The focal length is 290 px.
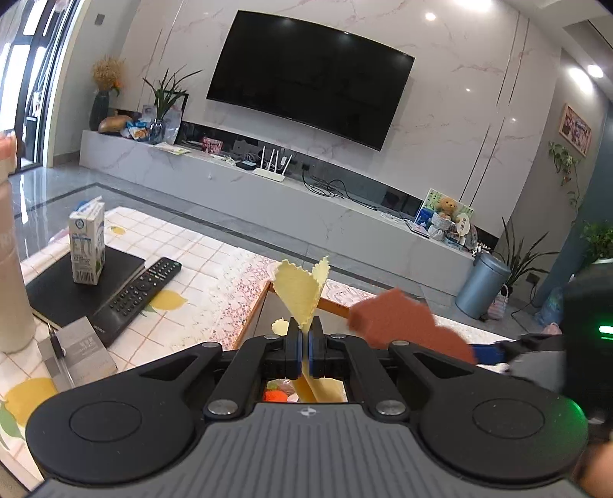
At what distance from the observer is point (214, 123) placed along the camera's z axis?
175.5cm

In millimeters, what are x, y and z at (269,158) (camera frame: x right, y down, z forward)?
(-248, -634, 1796)

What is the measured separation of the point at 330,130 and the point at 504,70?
138.7 centimetres

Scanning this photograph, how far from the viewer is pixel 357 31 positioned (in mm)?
1390

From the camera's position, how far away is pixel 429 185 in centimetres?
176.8

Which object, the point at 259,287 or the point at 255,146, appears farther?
the point at 255,146

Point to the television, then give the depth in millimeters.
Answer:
[310, 75], 1479 millimeters

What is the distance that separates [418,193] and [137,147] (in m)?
1.952

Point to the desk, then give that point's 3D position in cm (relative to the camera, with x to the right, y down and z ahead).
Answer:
(215, 268), at (-16.7, 2.4, 49.9)

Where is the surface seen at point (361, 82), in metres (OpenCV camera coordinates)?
(0.318, -1.035, 1.466)

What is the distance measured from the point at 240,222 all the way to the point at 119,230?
1.236 m

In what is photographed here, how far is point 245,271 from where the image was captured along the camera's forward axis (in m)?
0.531

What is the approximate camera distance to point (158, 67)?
157.9 centimetres

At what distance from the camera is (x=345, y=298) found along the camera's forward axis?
56.0 cm

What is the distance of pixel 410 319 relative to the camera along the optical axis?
0.224 meters

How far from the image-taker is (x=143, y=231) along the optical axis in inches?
20.33

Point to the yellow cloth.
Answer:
[301, 295]

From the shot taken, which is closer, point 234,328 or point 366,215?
point 234,328

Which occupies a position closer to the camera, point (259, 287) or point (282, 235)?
point (259, 287)

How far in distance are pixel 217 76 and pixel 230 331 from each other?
1.768 m
